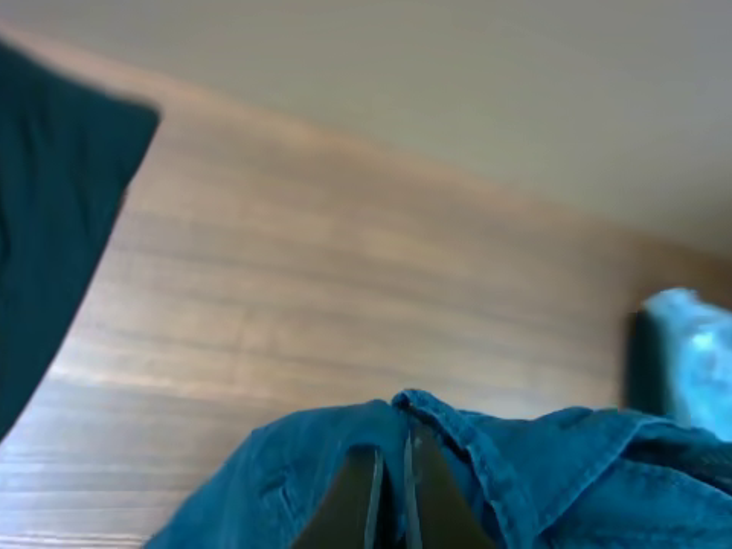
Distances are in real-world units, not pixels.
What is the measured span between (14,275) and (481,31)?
51.2 centimetres

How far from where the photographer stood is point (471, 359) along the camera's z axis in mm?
607

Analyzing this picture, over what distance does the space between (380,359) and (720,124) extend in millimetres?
522

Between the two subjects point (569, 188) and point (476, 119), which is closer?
point (476, 119)

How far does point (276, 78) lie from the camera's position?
61.2 cm

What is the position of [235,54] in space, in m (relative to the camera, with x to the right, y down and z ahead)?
(-0.149, -0.255, 0.582)

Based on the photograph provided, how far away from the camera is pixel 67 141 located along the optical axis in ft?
1.759

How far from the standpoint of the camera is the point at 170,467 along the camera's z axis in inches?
17.80

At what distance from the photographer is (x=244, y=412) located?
49.3cm

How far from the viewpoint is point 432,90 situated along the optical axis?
0.602 meters

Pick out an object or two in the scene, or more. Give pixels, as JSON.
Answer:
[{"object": "shorts", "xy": [551, 473]}]

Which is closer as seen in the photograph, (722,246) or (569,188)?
(569,188)

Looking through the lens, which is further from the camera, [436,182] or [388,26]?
[436,182]

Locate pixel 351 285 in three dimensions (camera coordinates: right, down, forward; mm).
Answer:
(-16, 14, 592)

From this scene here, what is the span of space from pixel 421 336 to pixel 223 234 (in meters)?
0.258

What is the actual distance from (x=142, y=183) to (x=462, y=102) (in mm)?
388

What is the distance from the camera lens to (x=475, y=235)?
0.694 meters

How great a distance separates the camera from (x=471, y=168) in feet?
2.407
